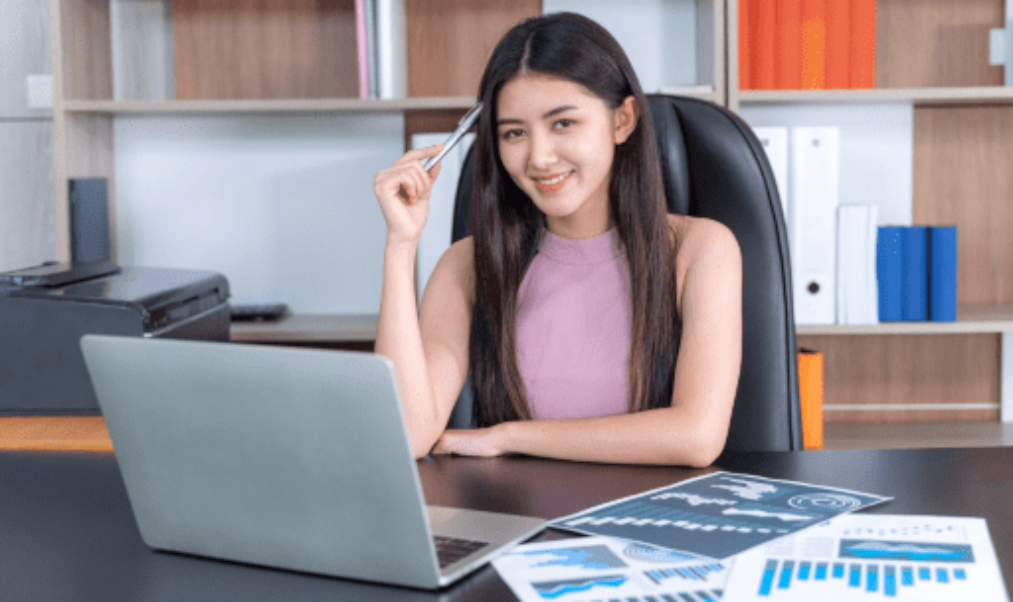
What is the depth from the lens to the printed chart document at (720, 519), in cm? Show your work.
Edge pixels: (548, 525), (890, 500)
True size parallel to the image plane ≈ 28.1 cm
Apparent size = √((890 - 548)² + (525 - 500)²) = 343 px
Focal length ≈ 990 px
Distance = focal length · true size / apparent size = 990 · 28.1 / 343 = 81.1 cm
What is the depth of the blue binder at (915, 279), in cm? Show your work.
Edge pixels: (915, 226), (914, 321)
True size parallel to the image plane ≈ 21.6 cm
Apparent size = √((915 - 914)² + (321 - 226)²) = 95 px
Distance = focal length · true size / apparent size = 990 · 21.6 / 95 = 225.1 cm
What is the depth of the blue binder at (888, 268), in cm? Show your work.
Edge pixels: (889, 226), (889, 322)
True size parallel to the image plane ≈ 21.7 cm
Apparent size = 322 - 226 = 96 px
Distance = focal length · true size / apparent size = 990 · 21.7 / 96 = 223.8 cm
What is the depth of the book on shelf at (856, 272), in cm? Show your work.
Edge pixels: (857, 205), (856, 325)
True size parallel to the image plane ≈ 26.6 cm
Apparent size = √((857 - 856)² + (325 - 205)²) = 120 px
Distance = focal length · true size / apparent size = 990 · 26.6 / 120 = 219.4 cm
